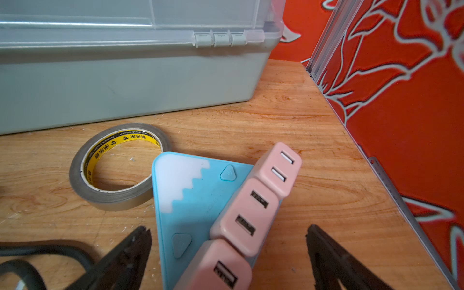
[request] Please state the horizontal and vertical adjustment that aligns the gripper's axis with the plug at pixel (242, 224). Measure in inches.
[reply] Right: 0.3 in, then up: 0.2 in.
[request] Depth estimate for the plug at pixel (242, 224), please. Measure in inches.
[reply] Around 3.7 in.
